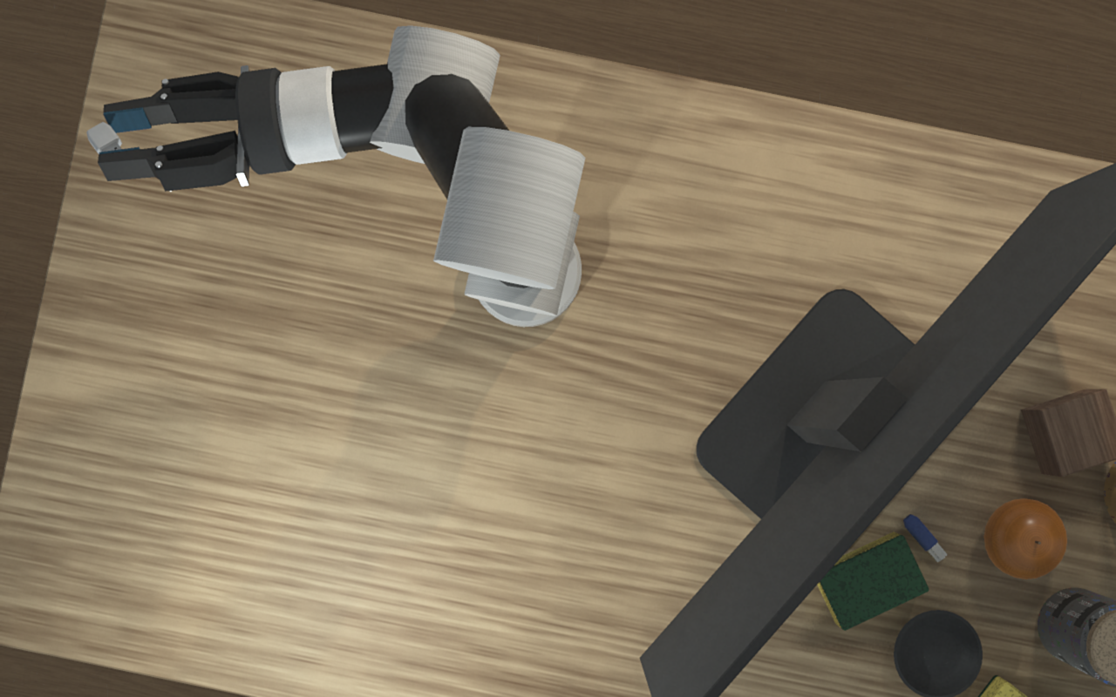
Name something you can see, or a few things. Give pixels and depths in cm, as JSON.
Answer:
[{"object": "plug", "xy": [924, 537], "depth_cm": 149.6}, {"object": "monitor", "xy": [860, 429], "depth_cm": 123.2}]

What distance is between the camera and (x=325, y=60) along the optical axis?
1.52 m

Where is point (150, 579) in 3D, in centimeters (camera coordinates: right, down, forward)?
(-38.5, 21.9, 150.8)

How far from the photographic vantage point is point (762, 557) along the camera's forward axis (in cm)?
126.0

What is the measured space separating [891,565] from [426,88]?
0.65 meters

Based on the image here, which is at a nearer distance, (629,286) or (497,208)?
(497,208)

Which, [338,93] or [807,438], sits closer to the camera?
[338,93]

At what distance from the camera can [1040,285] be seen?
3.727 feet

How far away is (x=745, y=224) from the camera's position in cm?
151.8

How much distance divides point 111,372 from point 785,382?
639 mm

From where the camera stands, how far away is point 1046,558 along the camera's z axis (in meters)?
1.44

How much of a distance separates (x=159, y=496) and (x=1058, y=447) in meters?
0.83

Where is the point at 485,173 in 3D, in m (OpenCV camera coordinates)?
(-0.045, -0.108, 0.982)

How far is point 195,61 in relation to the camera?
4.999 feet

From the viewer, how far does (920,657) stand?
4.924 ft

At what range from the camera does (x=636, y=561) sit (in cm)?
150.8

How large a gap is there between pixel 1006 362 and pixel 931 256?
464 millimetres

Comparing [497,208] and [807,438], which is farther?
[807,438]
